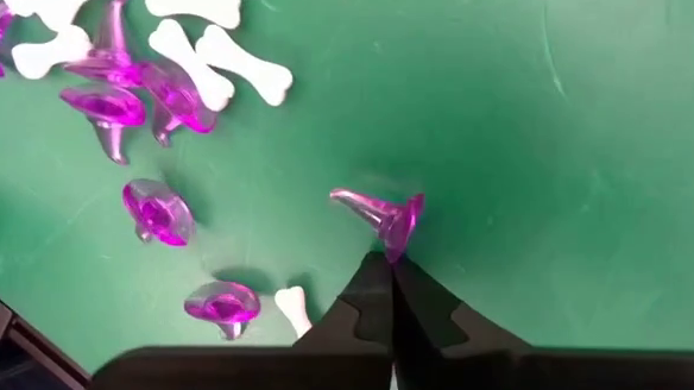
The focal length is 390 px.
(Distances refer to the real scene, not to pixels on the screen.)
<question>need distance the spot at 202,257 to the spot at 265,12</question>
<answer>~7.5 centimetres</answer>
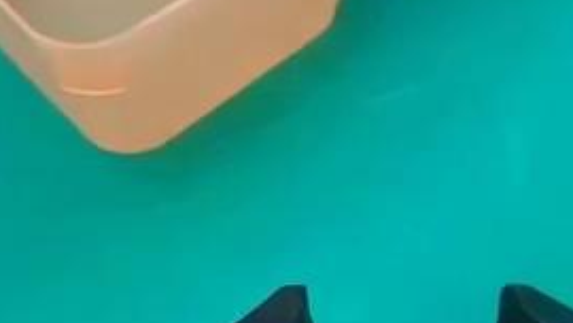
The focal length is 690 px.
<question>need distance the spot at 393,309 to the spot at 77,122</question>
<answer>~12.0 centimetres</answer>
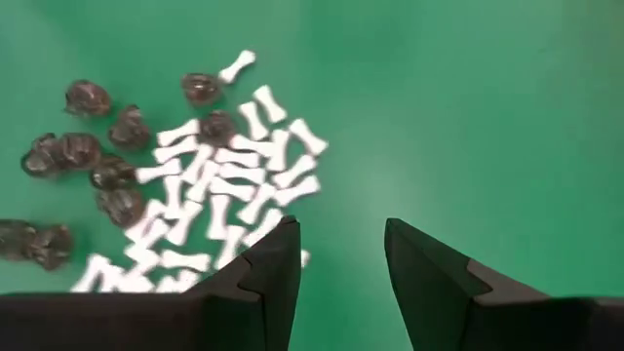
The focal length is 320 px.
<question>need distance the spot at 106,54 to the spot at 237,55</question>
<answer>~8.5 centimetres</answer>
